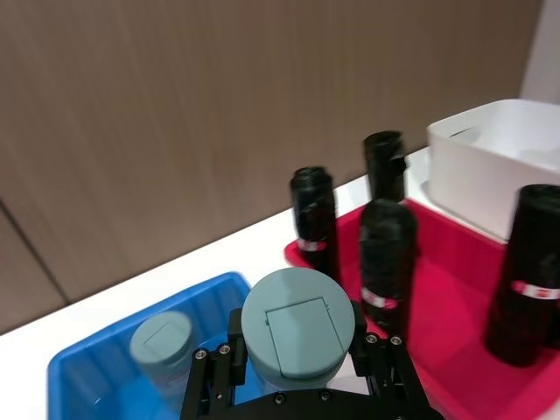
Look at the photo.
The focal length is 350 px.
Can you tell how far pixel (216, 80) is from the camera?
42.3cm
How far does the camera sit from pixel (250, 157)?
49.4cm
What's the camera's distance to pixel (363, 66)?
53.5cm
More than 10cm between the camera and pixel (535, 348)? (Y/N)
Y
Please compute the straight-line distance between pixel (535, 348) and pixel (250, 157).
38.0cm
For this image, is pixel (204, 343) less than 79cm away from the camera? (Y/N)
Y
